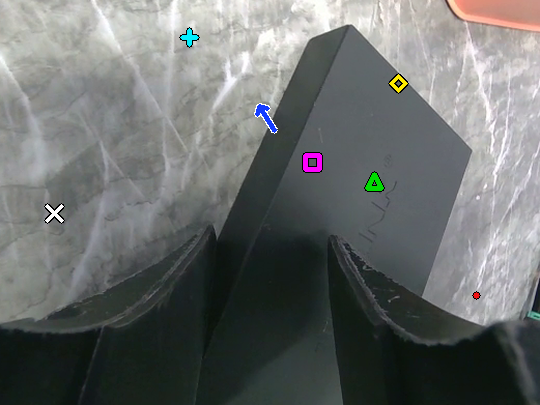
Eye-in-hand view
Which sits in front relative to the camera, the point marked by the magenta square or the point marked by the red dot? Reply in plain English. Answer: The point marked by the magenta square, it seems.
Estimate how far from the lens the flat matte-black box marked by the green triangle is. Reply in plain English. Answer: 16.5 centimeters.
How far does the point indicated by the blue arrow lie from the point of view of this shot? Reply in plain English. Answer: About 16.2 centimeters from the camera.
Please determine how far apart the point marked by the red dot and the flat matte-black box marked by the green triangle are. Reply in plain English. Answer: About 15.1 centimeters.
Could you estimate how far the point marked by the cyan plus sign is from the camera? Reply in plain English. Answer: Approximately 14.4 centimeters.
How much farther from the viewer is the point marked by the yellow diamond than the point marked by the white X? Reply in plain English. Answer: 4.1 centimeters, approximately.
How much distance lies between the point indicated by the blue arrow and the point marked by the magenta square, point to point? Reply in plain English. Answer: Just about 3.4 centimeters.
